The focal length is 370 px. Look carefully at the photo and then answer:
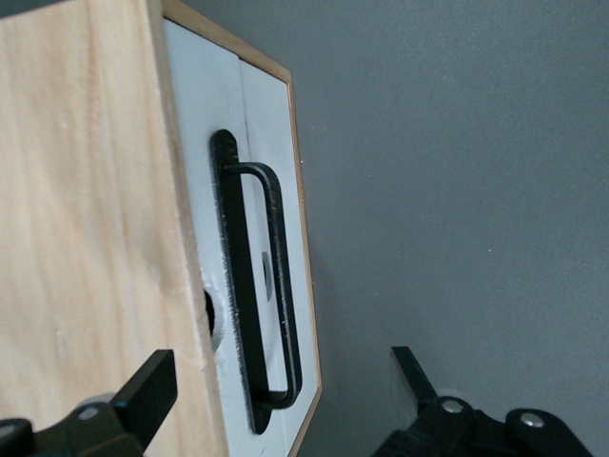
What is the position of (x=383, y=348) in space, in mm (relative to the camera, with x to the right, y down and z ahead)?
(81, 124, 393)

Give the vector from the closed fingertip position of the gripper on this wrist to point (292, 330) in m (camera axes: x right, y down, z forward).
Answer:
(0.001, 0.001, 0.074)

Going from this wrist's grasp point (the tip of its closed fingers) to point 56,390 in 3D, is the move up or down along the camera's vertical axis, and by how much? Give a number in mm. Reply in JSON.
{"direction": "down", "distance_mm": 39}

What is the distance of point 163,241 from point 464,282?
28.6 cm

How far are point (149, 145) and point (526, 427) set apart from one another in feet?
0.600

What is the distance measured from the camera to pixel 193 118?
0.647ft

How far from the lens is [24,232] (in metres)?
0.215

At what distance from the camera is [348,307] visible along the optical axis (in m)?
0.395

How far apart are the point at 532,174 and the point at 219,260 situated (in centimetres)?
28.0

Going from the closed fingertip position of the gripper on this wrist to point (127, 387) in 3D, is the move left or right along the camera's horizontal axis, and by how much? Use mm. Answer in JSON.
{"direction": "left", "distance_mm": 49}

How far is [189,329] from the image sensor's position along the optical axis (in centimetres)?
19.5

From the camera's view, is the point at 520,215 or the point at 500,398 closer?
the point at 520,215

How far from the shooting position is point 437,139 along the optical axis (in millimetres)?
339

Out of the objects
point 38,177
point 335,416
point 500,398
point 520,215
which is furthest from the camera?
point 335,416

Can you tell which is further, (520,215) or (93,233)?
(520,215)

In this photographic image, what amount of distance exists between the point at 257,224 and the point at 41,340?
0.504 feet

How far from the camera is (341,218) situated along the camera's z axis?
14.89 inches

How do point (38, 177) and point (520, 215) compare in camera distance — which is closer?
point (38, 177)

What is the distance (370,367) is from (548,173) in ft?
0.842

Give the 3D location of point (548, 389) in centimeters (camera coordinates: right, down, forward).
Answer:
(23.3, 15.2, 35.3)

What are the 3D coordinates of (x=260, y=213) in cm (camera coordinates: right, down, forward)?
(-3.3, -1.3, 26.1)

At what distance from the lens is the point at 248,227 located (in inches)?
9.74

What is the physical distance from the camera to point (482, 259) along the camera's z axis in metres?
0.348

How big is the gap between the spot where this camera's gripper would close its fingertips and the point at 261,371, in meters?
0.102

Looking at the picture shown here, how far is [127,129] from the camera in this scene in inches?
7.10

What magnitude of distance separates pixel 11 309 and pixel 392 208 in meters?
0.309

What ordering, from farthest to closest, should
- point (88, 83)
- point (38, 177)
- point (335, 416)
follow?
point (335, 416) → point (38, 177) → point (88, 83)
